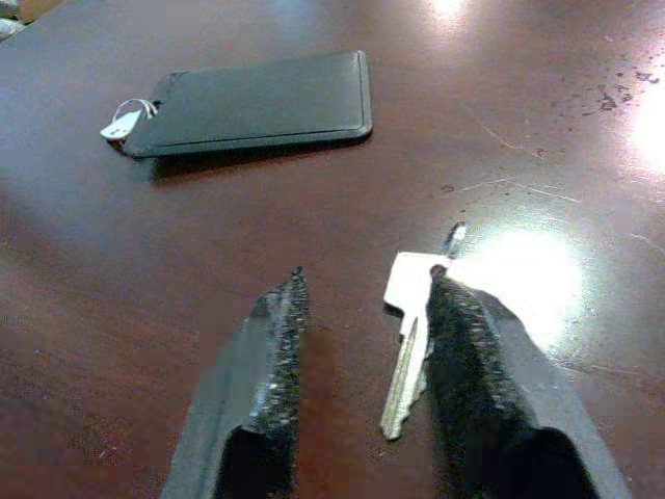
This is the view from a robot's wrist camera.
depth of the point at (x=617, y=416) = 4 inches
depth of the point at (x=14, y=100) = 10 inches
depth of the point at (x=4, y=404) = 5 inches
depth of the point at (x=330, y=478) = 4 inches
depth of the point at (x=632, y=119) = 6 inches
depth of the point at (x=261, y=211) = 6 inches
